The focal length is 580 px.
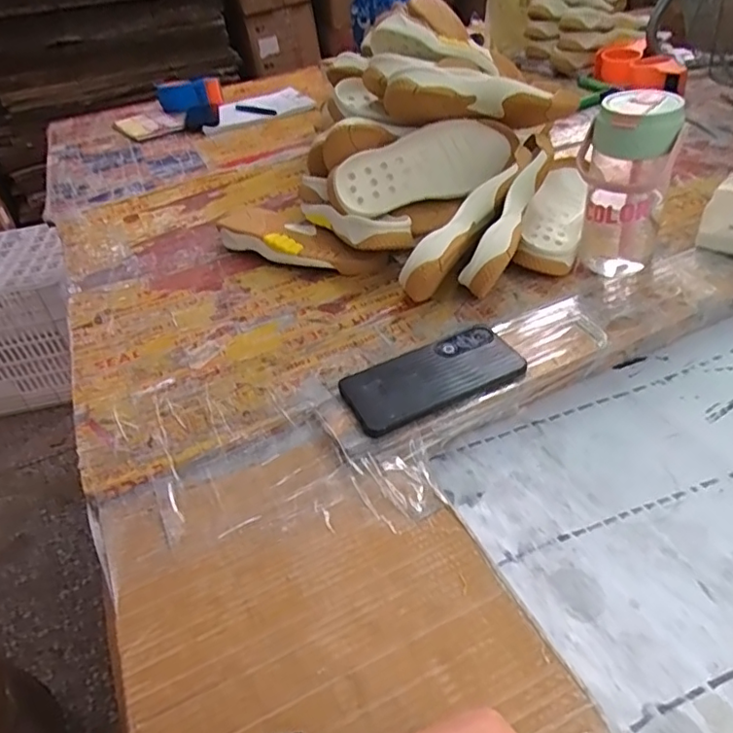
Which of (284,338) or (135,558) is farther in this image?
(284,338)

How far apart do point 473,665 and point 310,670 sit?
10.5 centimetres

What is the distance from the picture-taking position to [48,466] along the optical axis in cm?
156.9

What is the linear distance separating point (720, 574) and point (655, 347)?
266mm

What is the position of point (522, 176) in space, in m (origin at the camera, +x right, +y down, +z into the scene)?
(0.182, -0.222, 0.678)

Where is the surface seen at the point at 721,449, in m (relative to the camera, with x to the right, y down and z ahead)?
(0.322, 0.075, 0.525)

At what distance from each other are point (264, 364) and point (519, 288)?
30.5 centimetres

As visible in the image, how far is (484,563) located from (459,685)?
0.084 metres

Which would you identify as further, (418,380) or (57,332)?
(57,332)

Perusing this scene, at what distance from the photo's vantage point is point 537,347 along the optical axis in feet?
1.908

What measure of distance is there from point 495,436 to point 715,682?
255 mm

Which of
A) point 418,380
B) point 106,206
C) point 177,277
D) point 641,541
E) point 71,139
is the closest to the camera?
point 641,541

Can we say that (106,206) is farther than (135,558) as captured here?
Yes

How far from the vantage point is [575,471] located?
526mm

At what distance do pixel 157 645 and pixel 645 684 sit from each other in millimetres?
329

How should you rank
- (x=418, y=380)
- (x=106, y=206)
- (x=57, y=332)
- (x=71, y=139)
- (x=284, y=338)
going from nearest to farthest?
(x=418, y=380)
(x=284, y=338)
(x=106, y=206)
(x=71, y=139)
(x=57, y=332)

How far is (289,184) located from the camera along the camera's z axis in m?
1.022

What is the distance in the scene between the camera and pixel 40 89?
2.302m

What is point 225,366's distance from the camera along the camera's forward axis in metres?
0.623

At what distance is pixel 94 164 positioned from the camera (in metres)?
1.236

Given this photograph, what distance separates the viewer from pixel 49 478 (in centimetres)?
152.6

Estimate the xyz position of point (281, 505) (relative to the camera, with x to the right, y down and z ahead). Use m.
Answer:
(-0.071, 0.115, 0.481)

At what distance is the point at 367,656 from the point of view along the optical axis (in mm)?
379
